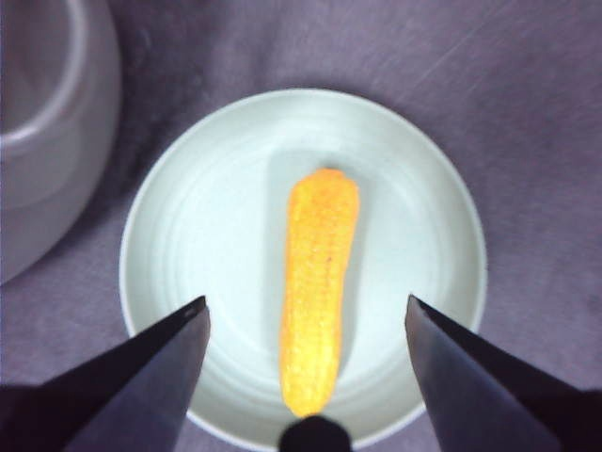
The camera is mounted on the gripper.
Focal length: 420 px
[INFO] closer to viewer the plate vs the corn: corn
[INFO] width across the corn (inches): 1.2
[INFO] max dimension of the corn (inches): 5.3
